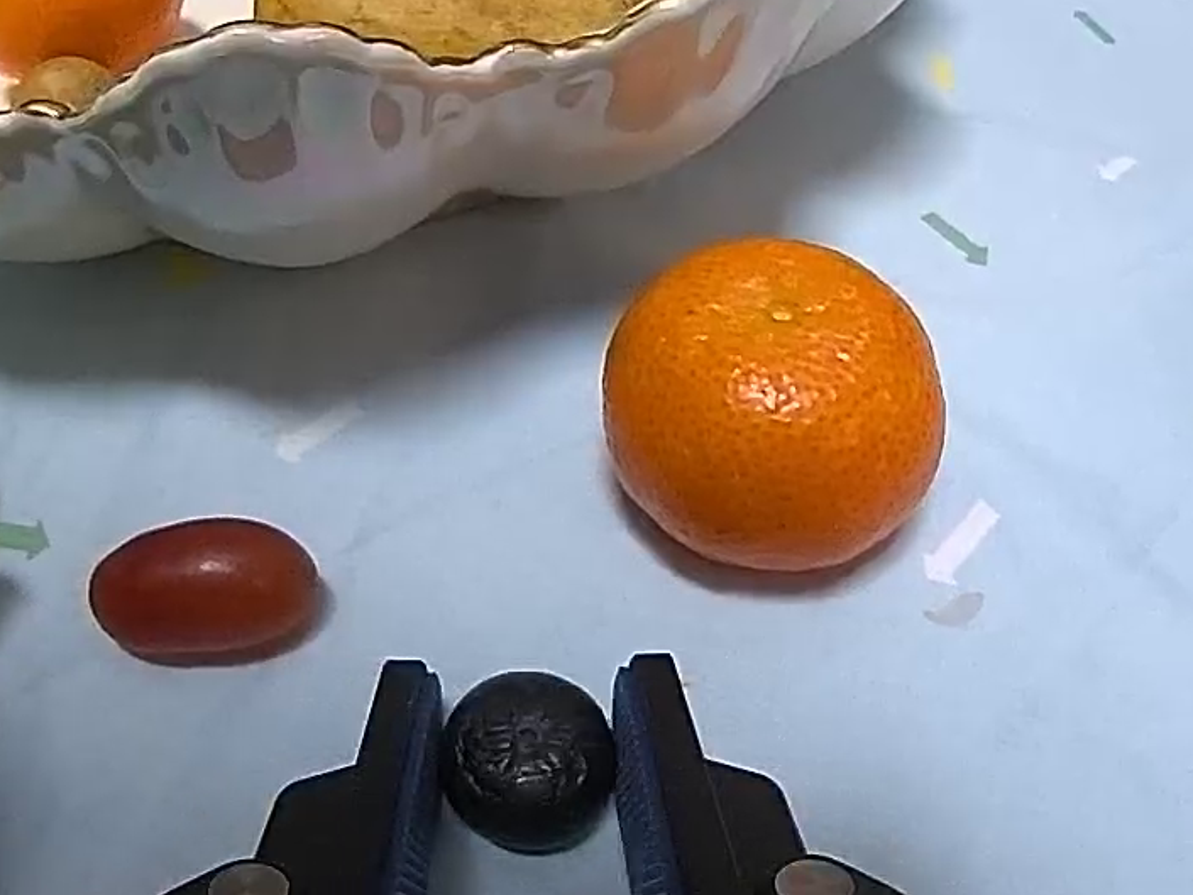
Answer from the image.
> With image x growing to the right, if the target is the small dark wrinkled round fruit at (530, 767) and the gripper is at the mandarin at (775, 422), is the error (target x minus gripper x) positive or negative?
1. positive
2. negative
2
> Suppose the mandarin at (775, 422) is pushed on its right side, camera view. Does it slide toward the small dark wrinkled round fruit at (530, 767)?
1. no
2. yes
2
